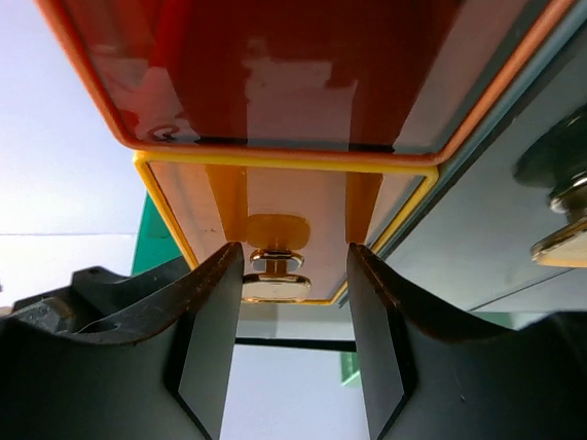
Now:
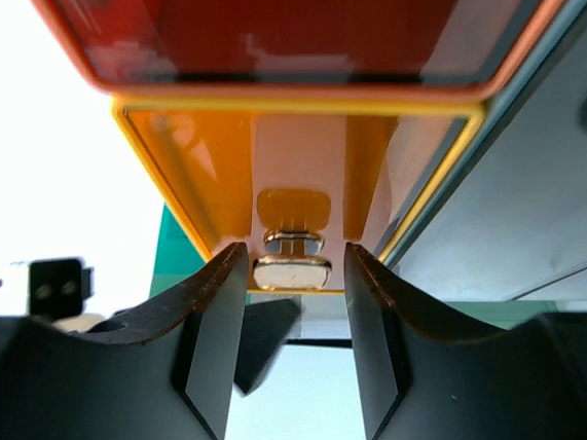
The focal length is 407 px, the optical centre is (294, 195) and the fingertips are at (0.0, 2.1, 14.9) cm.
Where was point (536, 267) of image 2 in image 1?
[489, 284]
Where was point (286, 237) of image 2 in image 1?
[270, 257]
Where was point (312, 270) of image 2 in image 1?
[292, 286]
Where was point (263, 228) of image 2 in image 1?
[251, 248]
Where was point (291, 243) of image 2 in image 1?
[275, 262]
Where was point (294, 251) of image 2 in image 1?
[277, 268]
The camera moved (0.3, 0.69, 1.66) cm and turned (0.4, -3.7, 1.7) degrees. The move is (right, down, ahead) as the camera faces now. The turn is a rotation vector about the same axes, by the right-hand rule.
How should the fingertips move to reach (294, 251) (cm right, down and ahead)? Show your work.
Same point in image 1: (277, 268)
Lens distortion: too large to triangulate
Depth by eye ~ 14.3 cm
Right of the camera = (x - centre x) * depth / focal length = (294 - 294) * 14.3 / 407 = 0.0 cm
Down from the camera = (y - centre y) * depth / focal length = (251 - 195) * 14.3 / 407 = 2.0 cm
Offset = (right, down, depth) - fingertips = (0.0, 2.0, 14.3) - (0.0, 2.1, 14.9) = (0.0, -0.1, -0.6) cm
Would closing now pinch that exact spot? yes
